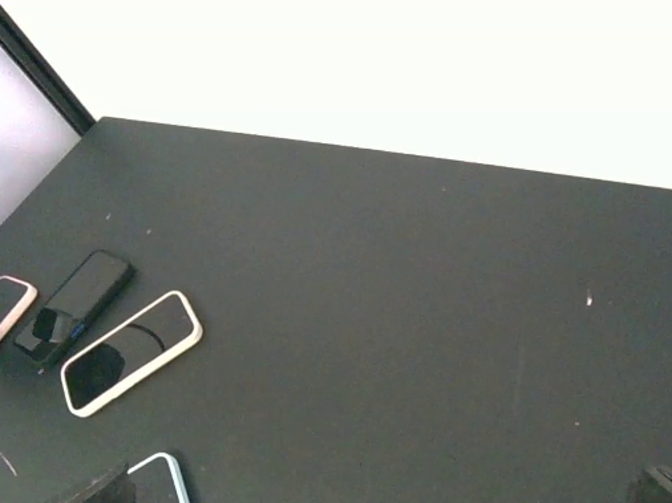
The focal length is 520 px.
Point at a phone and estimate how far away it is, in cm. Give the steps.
Position in the image: (165, 329)
Endpoints: (66, 396), (193, 310)
Size in the image = √((193 - 66)² + (396 - 310)²) = 153 px
True size ≈ 15.5 cm
Depth = focal length · true size / size in the image = 520 · 15.5 / 153 = 52.7 cm
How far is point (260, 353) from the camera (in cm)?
50.3
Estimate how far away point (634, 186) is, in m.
0.49
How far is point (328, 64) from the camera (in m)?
0.55
